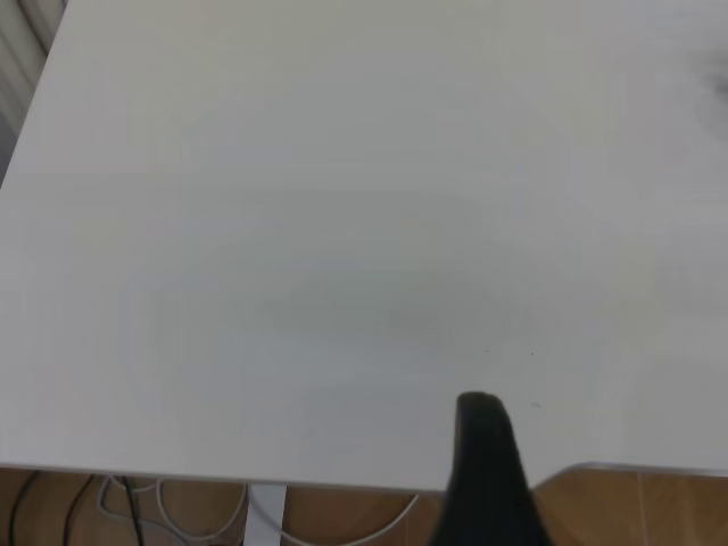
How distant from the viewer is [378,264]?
1.721 ft

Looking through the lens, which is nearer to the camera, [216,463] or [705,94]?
[216,463]

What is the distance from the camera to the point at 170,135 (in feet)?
1.900

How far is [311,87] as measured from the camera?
601 mm

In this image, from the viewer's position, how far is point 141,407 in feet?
1.559

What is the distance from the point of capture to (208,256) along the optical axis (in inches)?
20.80

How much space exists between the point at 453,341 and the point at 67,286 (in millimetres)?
286

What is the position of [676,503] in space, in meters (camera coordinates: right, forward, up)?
(0.490, 1.132, -0.358)

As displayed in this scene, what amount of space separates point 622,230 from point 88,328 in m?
0.403

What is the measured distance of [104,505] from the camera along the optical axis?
1.128 metres

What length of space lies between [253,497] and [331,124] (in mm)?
721

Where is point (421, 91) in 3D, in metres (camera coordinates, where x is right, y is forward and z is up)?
(0.043, 0.598, 0.163)

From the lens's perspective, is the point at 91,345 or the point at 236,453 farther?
the point at 91,345

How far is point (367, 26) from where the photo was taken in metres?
0.632

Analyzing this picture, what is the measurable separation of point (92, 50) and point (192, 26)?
3.53 inches

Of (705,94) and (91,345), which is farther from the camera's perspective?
(705,94)

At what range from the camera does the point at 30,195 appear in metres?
0.555

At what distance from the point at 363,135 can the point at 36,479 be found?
2.970 feet

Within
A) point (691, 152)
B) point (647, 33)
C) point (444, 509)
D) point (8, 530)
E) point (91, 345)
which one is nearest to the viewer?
point (444, 509)

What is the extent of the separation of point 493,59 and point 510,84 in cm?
3.1

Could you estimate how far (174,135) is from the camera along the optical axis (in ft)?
1.900

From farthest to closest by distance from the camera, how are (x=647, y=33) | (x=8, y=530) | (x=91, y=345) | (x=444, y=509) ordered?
(x=8, y=530), (x=647, y=33), (x=91, y=345), (x=444, y=509)

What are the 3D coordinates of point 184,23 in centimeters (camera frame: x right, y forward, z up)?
(-16.9, 63.5, 23.4)
